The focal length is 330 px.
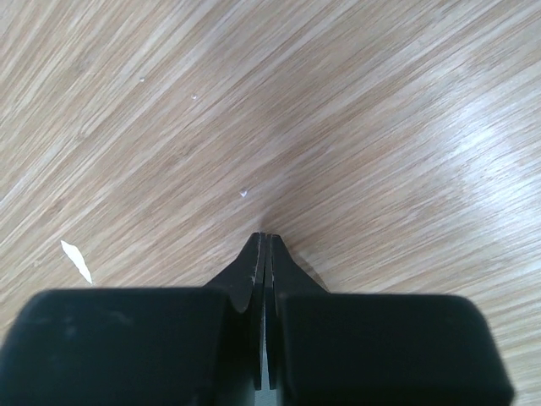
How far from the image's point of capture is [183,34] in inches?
5.32

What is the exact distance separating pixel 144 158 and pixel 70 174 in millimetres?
49

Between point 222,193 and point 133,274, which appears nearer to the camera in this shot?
point 222,193

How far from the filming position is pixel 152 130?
0.15 metres

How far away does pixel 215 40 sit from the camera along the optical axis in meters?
0.13

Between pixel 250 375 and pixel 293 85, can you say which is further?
pixel 293 85

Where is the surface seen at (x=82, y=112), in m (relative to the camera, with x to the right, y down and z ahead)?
(-0.092, -0.044, 0.160)

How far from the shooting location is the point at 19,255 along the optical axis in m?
0.20

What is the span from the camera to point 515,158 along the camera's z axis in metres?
0.12

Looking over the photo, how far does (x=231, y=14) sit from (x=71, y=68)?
0.08m

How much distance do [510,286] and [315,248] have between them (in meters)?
0.08

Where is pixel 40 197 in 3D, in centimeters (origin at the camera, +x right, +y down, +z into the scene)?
(-13.1, -0.3, 18.5)

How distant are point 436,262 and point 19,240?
0.763 feet

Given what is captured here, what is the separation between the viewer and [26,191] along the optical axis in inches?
7.34

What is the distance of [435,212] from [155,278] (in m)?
0.14

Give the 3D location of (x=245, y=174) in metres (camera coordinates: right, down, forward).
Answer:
(-0.012, -0.012, 0.146)

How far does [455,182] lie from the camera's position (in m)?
0.12

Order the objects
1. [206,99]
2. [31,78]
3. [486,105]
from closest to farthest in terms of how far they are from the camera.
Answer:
1. [486,105]
2. [206,99]
3. [31,78]

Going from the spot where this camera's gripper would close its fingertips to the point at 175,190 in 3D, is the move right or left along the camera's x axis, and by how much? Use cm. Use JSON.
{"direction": "left", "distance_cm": 4.3}

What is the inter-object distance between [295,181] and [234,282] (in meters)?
0.06

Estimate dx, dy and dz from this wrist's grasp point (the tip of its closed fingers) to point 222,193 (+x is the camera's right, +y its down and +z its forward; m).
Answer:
(-0.020, -0.022, 0.003)

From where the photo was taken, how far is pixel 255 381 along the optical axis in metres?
0.08

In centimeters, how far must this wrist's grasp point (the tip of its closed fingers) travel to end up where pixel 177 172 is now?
5.3

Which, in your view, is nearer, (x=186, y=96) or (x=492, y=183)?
(x=492, y=183)

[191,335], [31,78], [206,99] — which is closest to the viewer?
[191,335]

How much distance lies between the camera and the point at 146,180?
0.531ft

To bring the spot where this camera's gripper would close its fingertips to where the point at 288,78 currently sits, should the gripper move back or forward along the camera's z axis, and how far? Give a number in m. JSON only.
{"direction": "back", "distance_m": 0.020}
